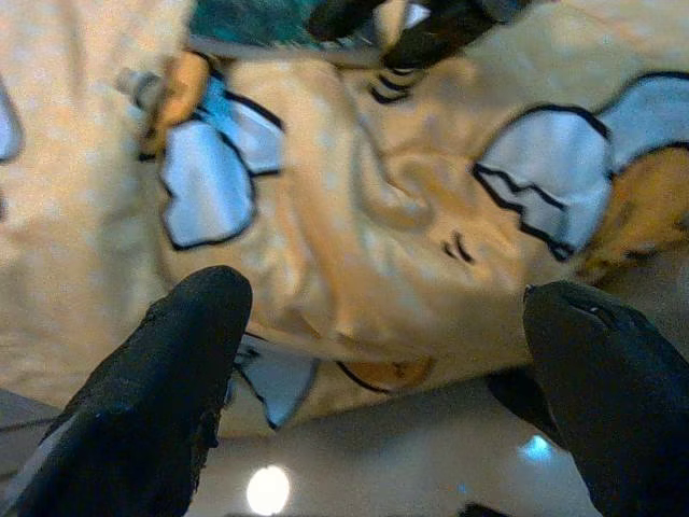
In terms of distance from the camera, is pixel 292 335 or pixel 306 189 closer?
pixel 306 189

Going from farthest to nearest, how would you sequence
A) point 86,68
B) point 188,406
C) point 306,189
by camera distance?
point 86,68 → point 306,189 → point 188,406

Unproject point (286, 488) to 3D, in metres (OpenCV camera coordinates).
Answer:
(-0.109, 0.391, 0.752)

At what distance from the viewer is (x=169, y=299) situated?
0.08m

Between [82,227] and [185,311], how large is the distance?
0.27 meters

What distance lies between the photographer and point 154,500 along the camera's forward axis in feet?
0.20

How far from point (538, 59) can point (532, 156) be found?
0.07 m

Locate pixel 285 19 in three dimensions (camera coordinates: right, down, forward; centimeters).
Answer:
(-5.0, -18.7, 33.9)

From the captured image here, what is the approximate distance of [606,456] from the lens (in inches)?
2.79

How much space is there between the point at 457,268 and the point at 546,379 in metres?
0.24

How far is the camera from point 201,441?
0.237 feet

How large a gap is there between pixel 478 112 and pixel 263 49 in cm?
16.9

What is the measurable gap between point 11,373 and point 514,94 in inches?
17.49

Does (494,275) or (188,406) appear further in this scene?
(494,275)

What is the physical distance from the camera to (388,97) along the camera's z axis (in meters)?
0.33

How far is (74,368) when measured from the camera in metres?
0.35

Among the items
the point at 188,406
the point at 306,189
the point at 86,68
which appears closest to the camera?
the point at 188,406

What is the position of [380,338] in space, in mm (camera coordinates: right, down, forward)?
(25, 65, 363)

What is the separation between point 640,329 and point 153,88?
0.34m

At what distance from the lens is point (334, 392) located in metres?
0.54

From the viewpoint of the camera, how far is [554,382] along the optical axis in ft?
0.28

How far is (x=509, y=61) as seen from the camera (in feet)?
1.07
